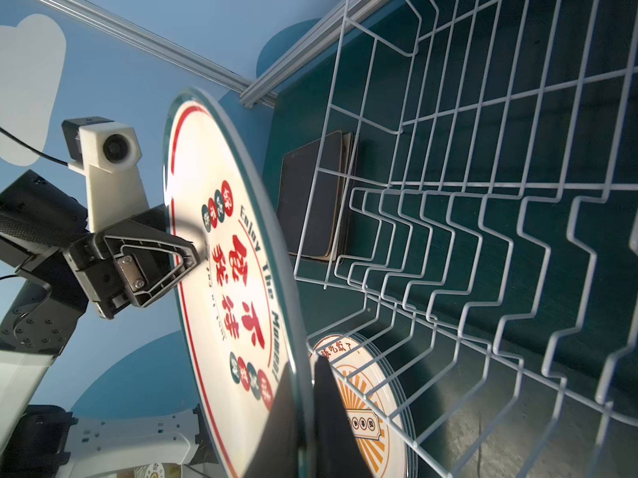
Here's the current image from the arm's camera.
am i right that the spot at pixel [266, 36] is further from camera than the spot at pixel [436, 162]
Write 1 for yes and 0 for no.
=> 1
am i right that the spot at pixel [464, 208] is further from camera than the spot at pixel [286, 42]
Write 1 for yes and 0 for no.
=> 0
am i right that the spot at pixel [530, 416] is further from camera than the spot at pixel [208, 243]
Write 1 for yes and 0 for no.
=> 1
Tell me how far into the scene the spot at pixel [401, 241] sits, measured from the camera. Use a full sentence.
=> As far as I can tell, the spot at pixel [401, 241] is 36.4 centimeters from the camera.
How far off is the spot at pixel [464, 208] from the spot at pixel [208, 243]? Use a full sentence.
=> The distance separating the spot at pixel [208, 243] and the spot at pixel [464, 208] is roughly 26.6 centimeters.
